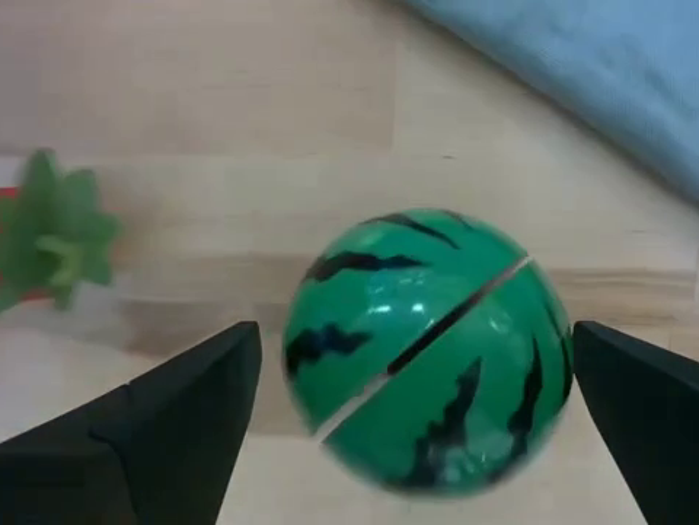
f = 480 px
Question: Are my finger tips less than 3.6 cm off from the striped melon seen at column 427, row 347? Return a boolean.
Answer: True

Question: Based on the wrist camera, what up or down move of the end effector aligns it with the grey cloth seen at column 679, row 102? I need it in centimeters. Round it. Tell me briefly.
Answer: Should be 5 cm up.

Question: Compute the distance along the gripper's forward axis from the finger tips to the grey cloth seen at column 679, row 102. I need it in centimeters. Round it. Tell me briefly.
Answer: 2 cm from the fingertips.

